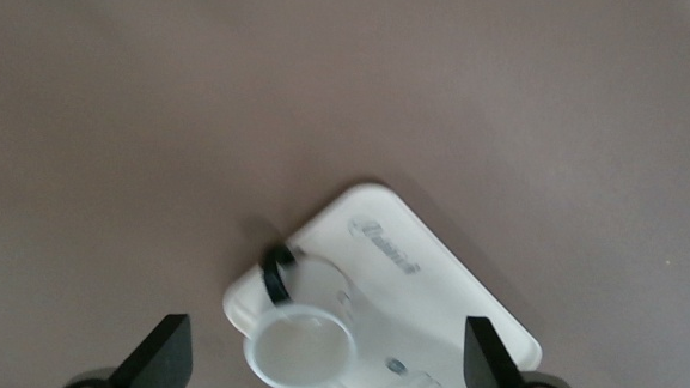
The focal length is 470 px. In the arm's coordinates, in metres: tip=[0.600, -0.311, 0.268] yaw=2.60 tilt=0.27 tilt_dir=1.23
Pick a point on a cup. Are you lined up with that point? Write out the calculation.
Cup: at (299, 350)
Where the gripper would land: (327, 132)
Gap right in the image: about -0.036 m
Gap up in the image: about -0.205 m
Image right, in the arm's axes = (cos(yaw), sin(yaw)) = (cos(2.60), sin(2.60)) = (-0.857, 0.516)
Image up, in the arm's axes = (-sin(yaw), cos(yaw)) = (-0.516, -0.857)
Move = gap right * image right + gap up * image up = -0.036 * (-0.857, 0.516) + (-0.205) * (-0.516, -0.857) = (0.137, 0.157) m
Goal = tip + move = (0.600, -0.311) + (0.137, 0.157) = (0.737, -0.154) m
Length of the move = sqrt(0.137^2 + 0.157^2) = 0.208 m
Lined up (within 0.02 m)? 0.208 >= 0.02, so no
